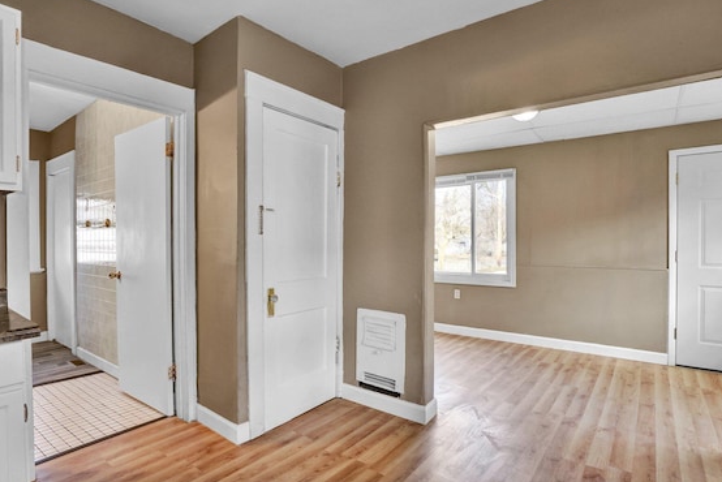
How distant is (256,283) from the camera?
2.49 metres

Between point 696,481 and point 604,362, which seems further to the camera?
point 604,362

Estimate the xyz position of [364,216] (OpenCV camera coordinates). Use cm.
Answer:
(2, -18, 305)

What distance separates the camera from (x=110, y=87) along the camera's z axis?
7.35ft

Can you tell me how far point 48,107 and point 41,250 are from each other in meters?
1.73

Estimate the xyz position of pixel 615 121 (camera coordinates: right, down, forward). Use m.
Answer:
(2.43, -1.14, 4.03)

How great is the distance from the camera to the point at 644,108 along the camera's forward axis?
365 cm

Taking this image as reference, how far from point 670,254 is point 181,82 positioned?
4.61 m

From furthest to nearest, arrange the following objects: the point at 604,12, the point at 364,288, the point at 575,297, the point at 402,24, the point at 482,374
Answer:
the point at 575,297 → the point at 482,374 → the point at 364,288 → the point at 402,24 → the point at 604,12

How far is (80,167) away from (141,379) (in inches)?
94.6

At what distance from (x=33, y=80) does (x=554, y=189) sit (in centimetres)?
473

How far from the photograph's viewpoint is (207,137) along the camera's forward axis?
2584 millimetres

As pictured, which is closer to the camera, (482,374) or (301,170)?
(301,170)

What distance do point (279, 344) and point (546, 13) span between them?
2503mm

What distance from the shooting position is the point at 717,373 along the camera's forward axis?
388 cm

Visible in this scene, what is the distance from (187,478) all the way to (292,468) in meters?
0.53

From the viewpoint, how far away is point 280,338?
2.68m

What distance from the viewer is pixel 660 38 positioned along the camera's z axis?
199 centimetres

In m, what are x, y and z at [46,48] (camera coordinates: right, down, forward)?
(-1.58, -0.96, 2.00)

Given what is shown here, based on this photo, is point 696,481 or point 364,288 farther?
point 364,288

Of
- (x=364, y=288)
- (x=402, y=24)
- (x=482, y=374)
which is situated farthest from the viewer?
(x=482, y=374)

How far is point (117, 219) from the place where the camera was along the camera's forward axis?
10.3ft

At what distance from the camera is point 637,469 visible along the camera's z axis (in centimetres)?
223
